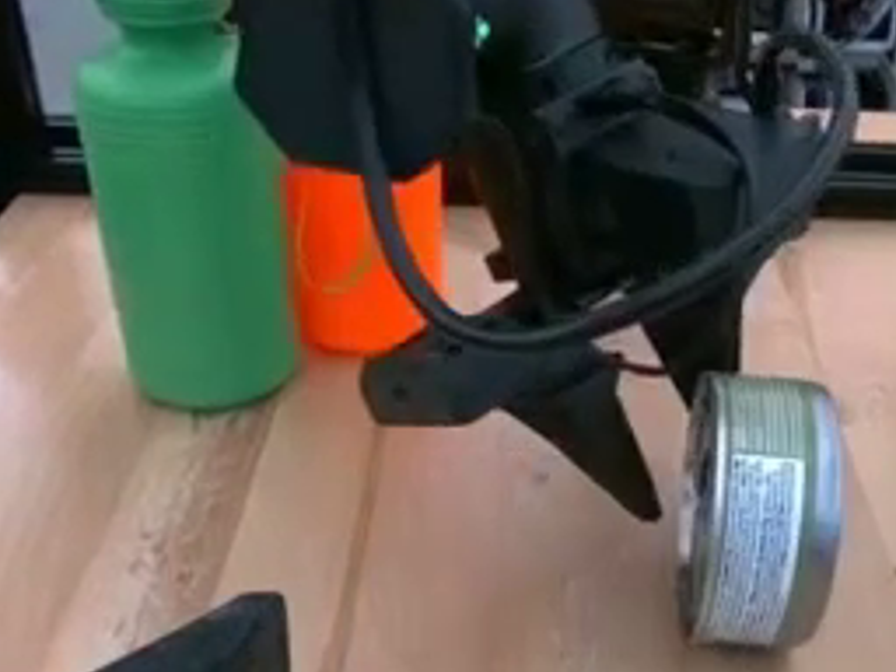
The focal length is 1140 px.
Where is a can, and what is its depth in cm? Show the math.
Pixel: (761, 491)
Edge pixels: (755, 645), (767, 379)
Apparent size = √((767 - 755)² + (645 - 379)²) = 266 px
Real size ≈ 7.8 cm
Distance from the camera = focal length × real size / apparent size = 1140 × 7.8 / 266 = 33.4 cm
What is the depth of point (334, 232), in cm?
46.7
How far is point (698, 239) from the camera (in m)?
0.323
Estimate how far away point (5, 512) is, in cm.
40.9
